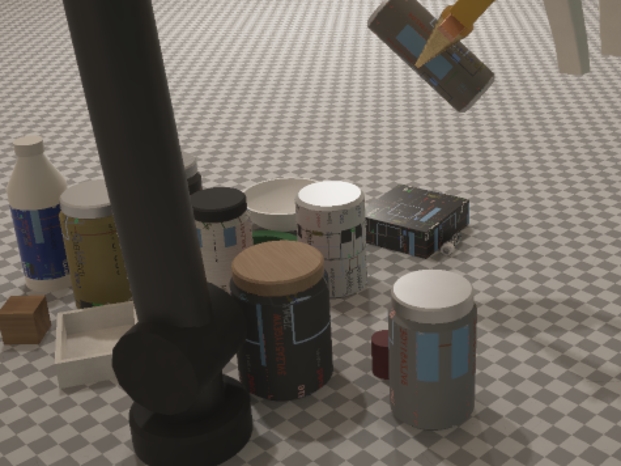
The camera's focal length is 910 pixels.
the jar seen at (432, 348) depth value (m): 0.729
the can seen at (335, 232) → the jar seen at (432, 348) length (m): 0.244
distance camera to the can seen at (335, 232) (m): 0.942
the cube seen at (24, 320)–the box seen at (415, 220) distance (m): 0.437
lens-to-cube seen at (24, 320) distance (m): 0.927
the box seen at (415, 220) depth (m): 1.064
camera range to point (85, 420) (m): 0.821
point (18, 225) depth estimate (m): 1.006
